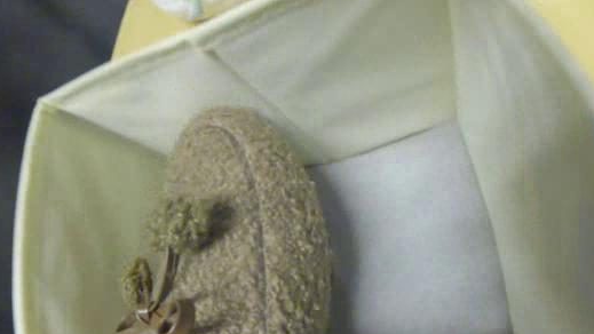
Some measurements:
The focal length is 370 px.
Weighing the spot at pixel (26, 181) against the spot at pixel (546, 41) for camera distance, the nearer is the spot at pixel (546, 41).
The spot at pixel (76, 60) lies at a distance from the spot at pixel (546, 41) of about 0.71 m.
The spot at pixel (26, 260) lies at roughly 0.12 m from the camera.
